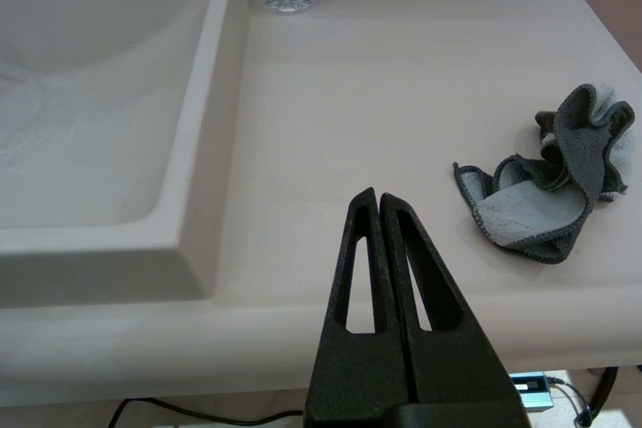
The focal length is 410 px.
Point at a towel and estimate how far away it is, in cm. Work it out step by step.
Position in the image: (532, 201)
Edge pixels: (480, 229), (630, 136)
Size in the image = √((630 - 480)² + (229 - 136)²) = 176 px
Actual size ≈ 12.2 cm
Depth = focal length · actual size / size in the image = 410 · 12.2 / 176 = 28.4 cm
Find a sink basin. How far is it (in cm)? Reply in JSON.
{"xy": [93, 85], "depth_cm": 41.9}
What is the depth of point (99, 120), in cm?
38.7
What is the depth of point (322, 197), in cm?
29.5
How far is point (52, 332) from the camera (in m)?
0.221
